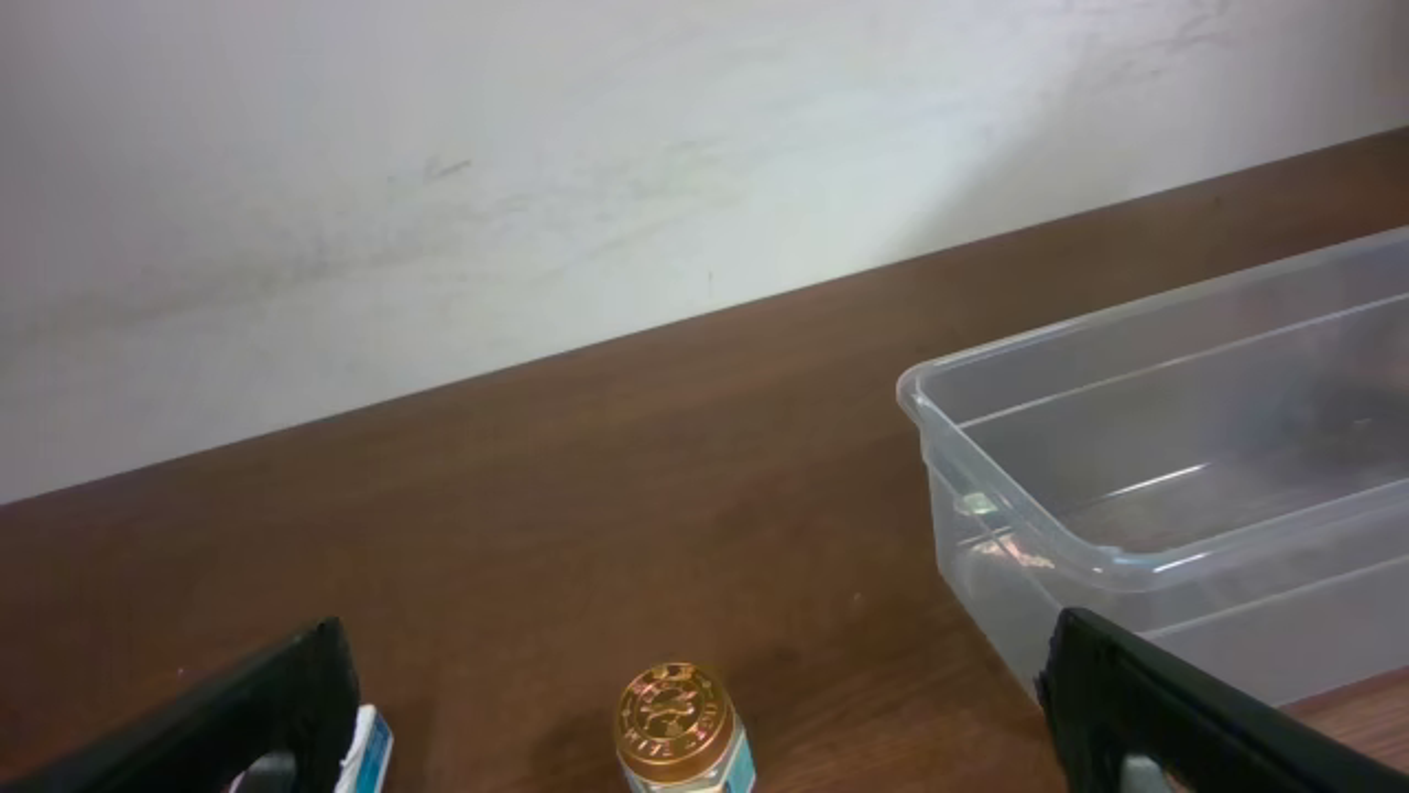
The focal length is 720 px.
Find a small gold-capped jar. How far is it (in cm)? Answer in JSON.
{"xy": [683, 741], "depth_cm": 21.7}
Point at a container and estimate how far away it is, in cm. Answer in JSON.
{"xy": [1167, 439], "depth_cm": 33.8}
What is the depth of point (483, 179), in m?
0.547
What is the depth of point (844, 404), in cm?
46.6
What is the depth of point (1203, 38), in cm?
63.0
